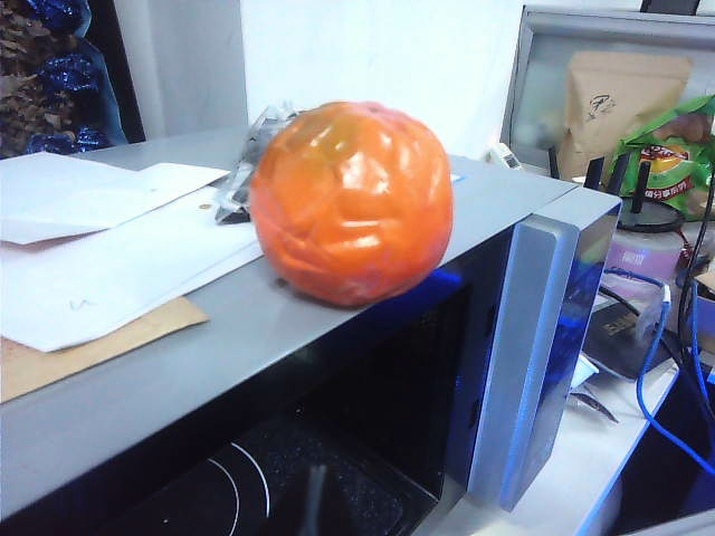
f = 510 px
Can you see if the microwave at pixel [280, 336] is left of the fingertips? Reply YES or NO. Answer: YES.
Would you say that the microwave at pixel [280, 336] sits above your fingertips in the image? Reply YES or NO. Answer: YES.
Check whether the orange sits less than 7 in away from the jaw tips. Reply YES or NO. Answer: YES.
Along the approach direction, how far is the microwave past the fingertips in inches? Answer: 3 in.
